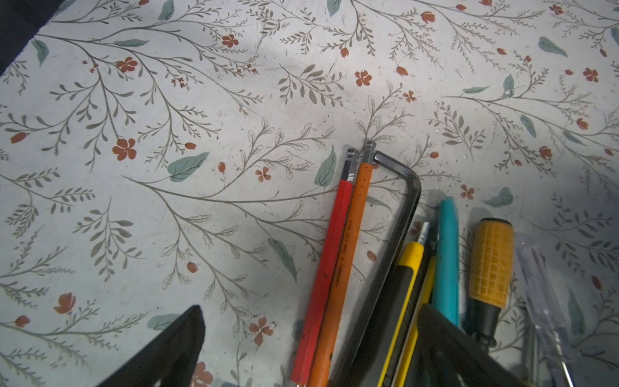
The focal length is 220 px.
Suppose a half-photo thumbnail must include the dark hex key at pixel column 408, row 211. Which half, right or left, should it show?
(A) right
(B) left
(A)
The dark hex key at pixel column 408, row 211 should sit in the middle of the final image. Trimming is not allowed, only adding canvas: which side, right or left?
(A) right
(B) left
(A)
